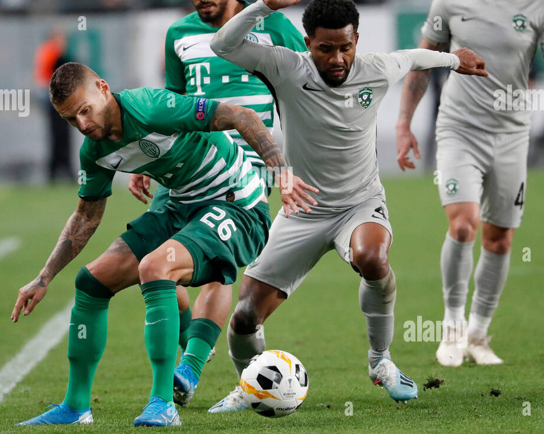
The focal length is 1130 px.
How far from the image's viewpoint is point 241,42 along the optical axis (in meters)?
5.55

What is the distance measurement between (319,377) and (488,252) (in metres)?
1.49

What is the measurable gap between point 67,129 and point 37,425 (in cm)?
1395

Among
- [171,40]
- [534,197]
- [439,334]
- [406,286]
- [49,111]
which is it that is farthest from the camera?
[49,111]

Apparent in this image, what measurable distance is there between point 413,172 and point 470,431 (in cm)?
1542

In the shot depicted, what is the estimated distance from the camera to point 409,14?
63.1 feet

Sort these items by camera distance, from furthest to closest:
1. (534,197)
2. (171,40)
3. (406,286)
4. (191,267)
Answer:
(534,197)
(406,286)
(171,40)
(191,267)

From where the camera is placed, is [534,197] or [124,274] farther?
[534,197]

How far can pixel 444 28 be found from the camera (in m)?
7.16

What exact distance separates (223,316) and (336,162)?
105 cm

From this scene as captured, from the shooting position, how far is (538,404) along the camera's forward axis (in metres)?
5.59

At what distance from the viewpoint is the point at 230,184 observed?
5.81m

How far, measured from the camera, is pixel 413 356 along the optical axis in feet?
23.6

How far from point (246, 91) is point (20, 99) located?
13.6 meters

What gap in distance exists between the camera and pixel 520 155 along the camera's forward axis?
7.15 metres

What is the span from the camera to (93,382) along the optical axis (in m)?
6.57

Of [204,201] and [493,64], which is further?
[493,64]

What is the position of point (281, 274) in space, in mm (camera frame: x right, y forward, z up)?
(48, 5957, -301)

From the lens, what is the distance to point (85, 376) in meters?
5.50

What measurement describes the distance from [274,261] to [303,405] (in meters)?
0.76

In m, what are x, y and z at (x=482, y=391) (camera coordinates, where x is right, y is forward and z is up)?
(1.11, 6.00, -0.92)

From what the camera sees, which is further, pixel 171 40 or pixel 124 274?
pixel 171 40

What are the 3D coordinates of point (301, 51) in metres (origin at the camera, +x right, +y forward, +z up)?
(0.17, 6.36, 0.93)
